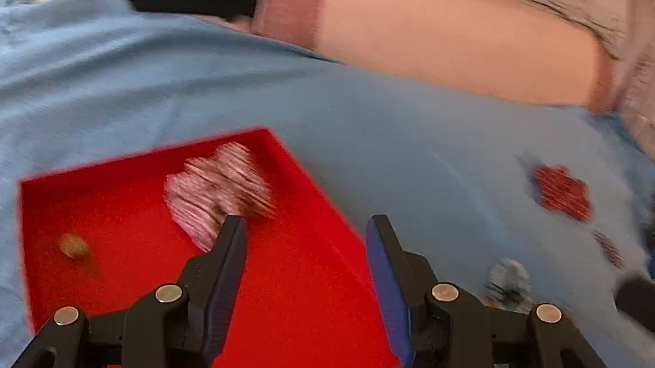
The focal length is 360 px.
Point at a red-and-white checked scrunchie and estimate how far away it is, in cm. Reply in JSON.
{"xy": [218, 198], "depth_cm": 25.5}
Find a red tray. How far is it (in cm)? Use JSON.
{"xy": [311, 337], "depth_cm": 21.6}
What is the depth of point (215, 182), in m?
0.27
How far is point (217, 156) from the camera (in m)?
0.30
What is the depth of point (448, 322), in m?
0.07
